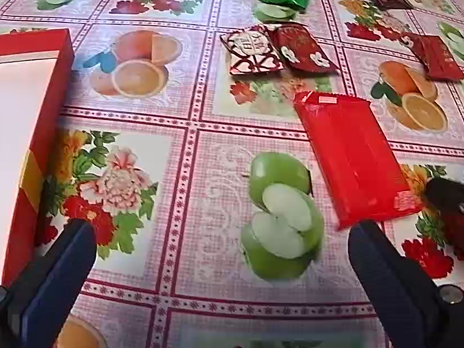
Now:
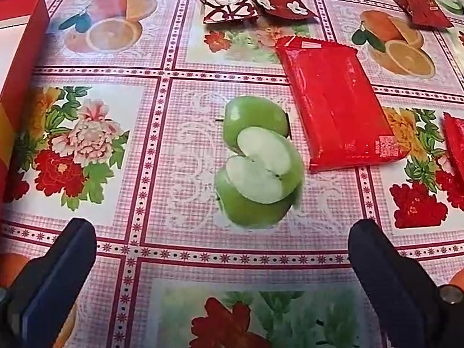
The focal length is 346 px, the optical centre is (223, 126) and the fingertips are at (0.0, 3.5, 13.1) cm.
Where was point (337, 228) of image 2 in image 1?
[354, 282]
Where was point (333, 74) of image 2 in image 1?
[353, 131]
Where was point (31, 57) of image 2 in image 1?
[58, 98]
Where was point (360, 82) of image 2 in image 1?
[378, 139]
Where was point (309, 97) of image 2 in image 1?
[331, 154]
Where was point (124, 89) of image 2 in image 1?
[152, 138]
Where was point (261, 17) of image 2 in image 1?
[285, 69]
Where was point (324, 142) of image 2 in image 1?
[343, 199]
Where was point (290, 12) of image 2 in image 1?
[313, 64]
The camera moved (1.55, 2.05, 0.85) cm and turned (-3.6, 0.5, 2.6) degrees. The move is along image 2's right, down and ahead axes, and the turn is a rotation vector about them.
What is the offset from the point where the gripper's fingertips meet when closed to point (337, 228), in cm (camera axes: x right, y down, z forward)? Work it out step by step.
Match in image 1: (354, 282)
Lens distortion: too large to triangulate
Depth ≈ 16.5 cm
Right of the camera ≈ 5.9 cm
Down from the camera ≈ 5.3 cm
Offset = (right, down, depth) - fingertips = (5.9, 5.3, 16.5) - (0.0, 3.5, 13.1) = (5.9, 1.8, 3.4) cm
If I closed now, would that point be between the fingertips? no
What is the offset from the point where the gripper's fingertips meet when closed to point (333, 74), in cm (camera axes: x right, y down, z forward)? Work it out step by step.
Match in image 1: (353, 131)
Lens distortion: too large to triangulate
Depth ≈ 21.5 cm
Right of the camera ≈ 7.1 cm
Down from the camera ≈ -3.4 cm
Offset = (right, down, depth) - fingertips = (7.1, -3.4, 21.5) - (0.0, 3.5, 13.1) = (7.1, -6.9, 8.4) cm
If I closed now, would that point be between the fingertips? no
